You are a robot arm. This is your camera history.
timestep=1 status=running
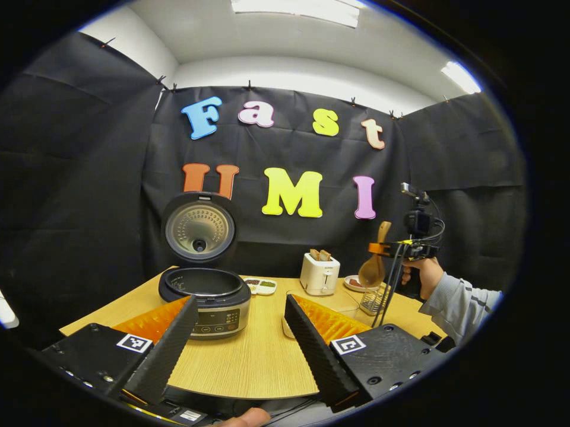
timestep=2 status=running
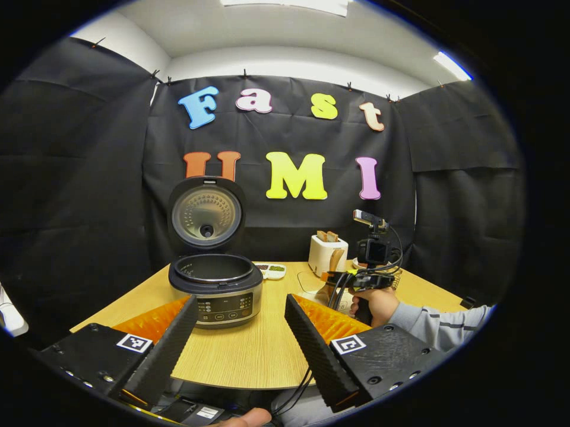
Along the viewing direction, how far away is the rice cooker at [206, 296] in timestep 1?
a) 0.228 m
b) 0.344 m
b)
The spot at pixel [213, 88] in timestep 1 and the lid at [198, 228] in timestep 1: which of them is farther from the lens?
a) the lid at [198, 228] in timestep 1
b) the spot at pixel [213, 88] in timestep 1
b)
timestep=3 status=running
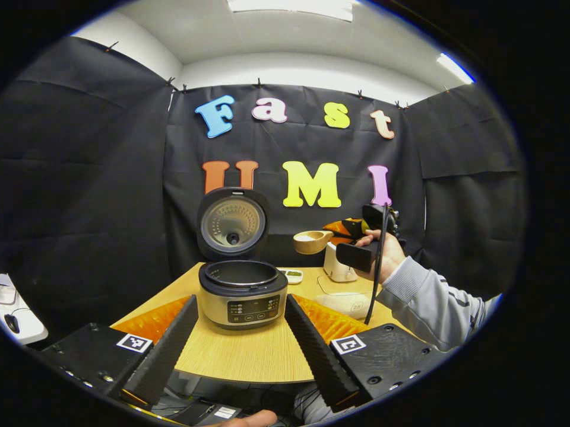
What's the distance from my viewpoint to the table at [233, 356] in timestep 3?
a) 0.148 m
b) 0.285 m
b)
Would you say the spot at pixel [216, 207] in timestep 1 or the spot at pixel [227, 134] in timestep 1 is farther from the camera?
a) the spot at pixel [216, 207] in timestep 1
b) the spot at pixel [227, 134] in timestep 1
b)
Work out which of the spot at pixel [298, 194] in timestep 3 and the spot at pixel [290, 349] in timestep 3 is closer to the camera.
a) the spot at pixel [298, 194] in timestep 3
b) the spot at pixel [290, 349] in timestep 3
b)
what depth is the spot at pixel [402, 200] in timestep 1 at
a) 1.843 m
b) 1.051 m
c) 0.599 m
b)
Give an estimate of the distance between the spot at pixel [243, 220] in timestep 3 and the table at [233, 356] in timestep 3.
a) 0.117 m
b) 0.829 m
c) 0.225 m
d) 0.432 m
d)
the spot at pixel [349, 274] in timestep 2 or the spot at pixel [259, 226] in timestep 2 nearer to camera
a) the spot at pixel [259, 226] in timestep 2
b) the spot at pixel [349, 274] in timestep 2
b)
